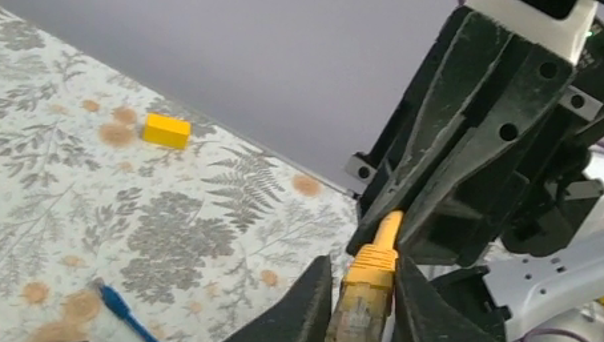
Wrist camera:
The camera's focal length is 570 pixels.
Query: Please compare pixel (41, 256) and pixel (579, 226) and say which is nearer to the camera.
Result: That's pixel (579, 226).
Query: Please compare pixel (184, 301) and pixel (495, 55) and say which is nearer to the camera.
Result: That's pixel (495, 55).
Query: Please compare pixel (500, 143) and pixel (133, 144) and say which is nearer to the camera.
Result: That's pixel (500, 143).
